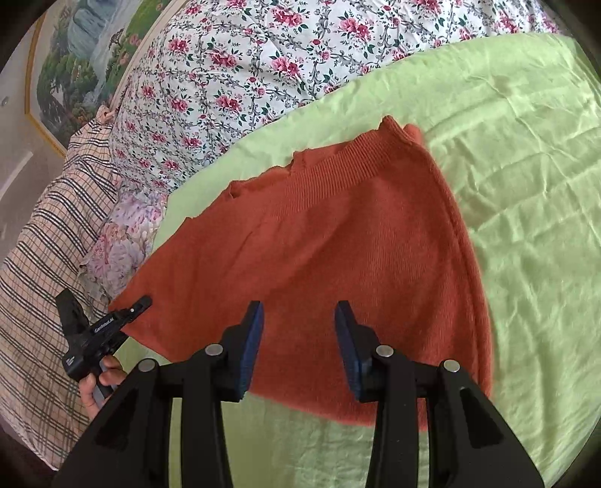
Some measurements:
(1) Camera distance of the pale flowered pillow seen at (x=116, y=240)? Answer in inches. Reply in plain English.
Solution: I'd estimate 22.8 in.
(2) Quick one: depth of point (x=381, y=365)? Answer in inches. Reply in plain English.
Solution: About 2.8 in.
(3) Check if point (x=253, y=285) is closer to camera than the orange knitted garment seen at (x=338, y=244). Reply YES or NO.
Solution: NO
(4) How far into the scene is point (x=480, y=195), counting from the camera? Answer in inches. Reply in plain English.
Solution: Maybe 5.3 in.
